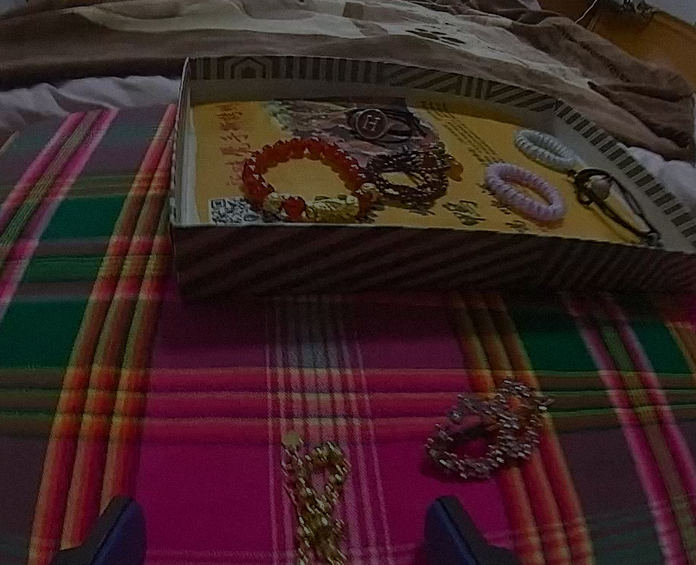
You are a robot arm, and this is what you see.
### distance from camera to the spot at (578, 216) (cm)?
27.7 centimeters.

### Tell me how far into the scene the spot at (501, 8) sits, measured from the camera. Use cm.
162.5 centimeters.

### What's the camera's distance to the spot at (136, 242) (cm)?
19.1 centimeters.

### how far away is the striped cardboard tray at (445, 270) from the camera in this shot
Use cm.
18.7 centimeters.

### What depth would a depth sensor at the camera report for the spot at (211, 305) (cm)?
16.9 centimeters.

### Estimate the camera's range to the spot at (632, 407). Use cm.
16.9 centimeters.

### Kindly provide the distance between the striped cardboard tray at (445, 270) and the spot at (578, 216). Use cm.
14.8 centimeters.

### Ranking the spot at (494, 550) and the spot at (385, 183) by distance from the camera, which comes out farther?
The spot at (385, 183).

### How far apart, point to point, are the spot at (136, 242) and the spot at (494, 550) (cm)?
18.0 centimeters.

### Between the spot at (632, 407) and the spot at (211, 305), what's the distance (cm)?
17.8 centimeters.

